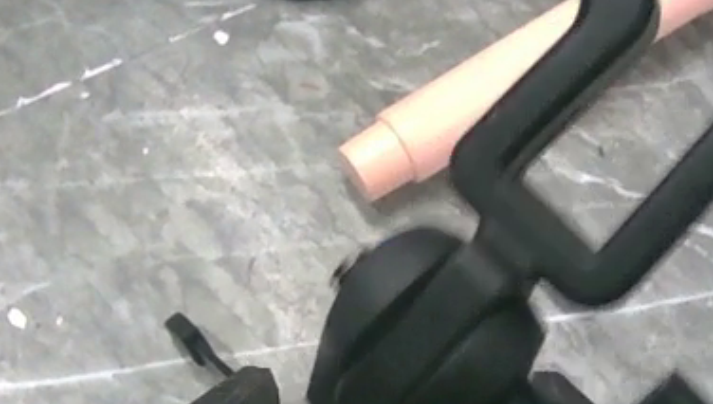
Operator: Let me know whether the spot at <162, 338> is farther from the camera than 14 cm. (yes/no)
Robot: Yes.
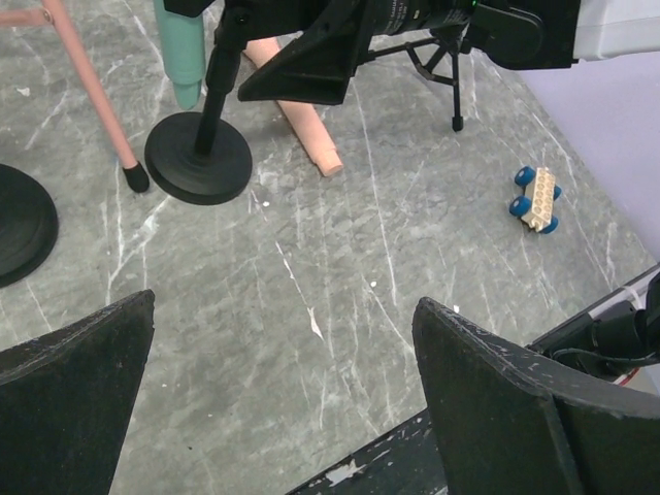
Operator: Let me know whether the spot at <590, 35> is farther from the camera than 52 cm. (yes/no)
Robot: No.
